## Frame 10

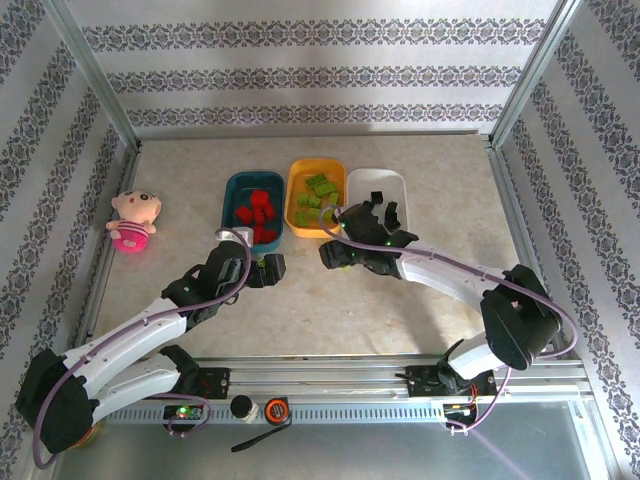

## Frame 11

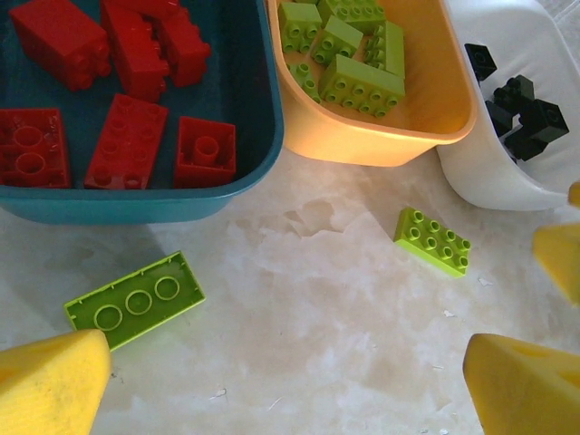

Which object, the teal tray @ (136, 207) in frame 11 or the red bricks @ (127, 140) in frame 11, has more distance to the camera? the red bricks
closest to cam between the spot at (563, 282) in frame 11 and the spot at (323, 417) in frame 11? the spot at (563, 282) in frame 11
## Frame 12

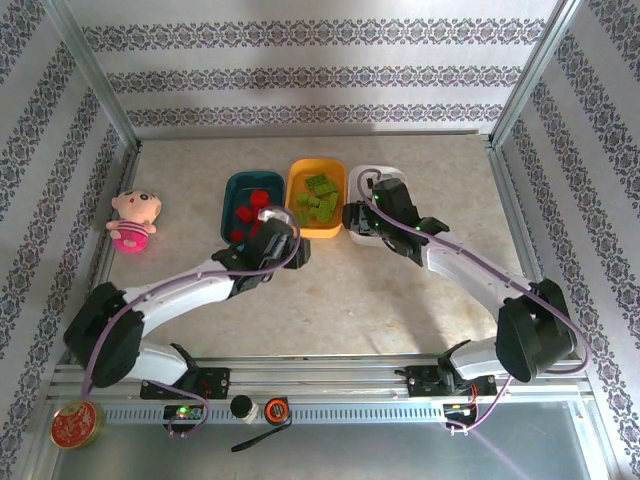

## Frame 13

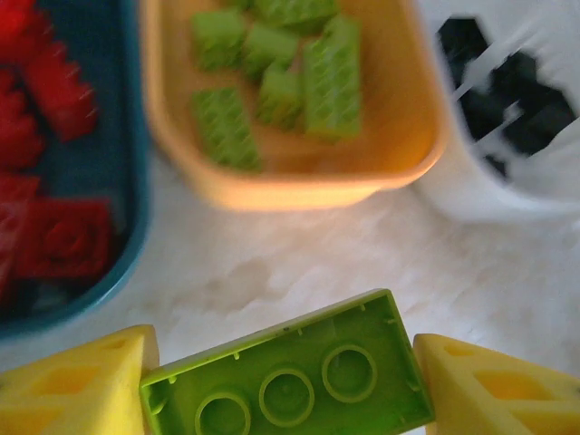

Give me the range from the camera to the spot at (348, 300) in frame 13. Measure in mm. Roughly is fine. 90 mm
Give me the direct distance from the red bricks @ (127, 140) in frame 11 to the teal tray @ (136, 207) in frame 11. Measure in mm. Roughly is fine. 64 mm
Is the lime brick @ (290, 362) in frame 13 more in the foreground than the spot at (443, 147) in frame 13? yes
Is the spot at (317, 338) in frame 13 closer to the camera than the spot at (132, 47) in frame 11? yes
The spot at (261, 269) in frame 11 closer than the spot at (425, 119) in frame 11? yes
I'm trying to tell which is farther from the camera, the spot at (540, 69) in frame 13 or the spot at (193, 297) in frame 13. the spot at (540, 69) in frame 13
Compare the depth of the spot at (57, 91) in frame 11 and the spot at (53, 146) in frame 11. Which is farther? the spot at (57, 91) in frame 11
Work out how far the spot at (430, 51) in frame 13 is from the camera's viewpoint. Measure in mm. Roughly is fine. 218 mm
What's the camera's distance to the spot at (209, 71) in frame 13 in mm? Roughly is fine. 244 mm
